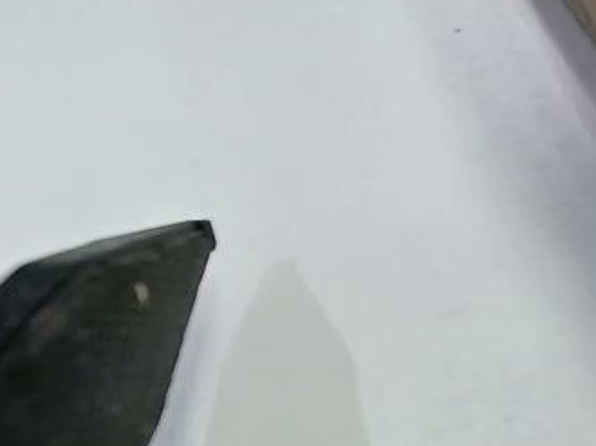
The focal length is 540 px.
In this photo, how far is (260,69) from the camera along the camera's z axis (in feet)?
0.521

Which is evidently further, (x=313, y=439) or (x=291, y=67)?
(x=291, y=67)

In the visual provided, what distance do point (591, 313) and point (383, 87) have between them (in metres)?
0.078

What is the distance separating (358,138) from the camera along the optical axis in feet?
0.434

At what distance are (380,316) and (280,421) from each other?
0.025m

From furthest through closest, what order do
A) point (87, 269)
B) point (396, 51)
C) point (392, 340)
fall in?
point (396, 51) → point (392, 340) → point (87, 269)

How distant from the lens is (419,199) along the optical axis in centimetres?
11.6

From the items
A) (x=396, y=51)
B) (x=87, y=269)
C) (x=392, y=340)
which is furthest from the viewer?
(x=396, y=51)

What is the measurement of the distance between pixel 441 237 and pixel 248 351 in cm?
4.4

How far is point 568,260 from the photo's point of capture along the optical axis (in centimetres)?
9.7

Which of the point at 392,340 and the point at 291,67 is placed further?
the point at 291,67

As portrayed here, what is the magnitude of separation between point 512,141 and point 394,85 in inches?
1.43

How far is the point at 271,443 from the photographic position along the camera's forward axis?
97mm

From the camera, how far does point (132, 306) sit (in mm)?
80

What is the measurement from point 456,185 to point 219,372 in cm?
6.1

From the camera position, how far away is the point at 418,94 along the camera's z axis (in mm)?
135

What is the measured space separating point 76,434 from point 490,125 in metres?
0.099

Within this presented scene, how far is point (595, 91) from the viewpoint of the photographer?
0.118 m

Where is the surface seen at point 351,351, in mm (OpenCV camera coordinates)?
(10, 24, 102)

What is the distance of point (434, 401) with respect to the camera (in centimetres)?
9.1

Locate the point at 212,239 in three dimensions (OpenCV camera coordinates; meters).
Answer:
(-0.014, 0.003, 0.098)

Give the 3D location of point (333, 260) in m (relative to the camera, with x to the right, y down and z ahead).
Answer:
(0.007, 0.008, 0.114)

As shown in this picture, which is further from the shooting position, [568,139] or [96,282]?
[568,139]
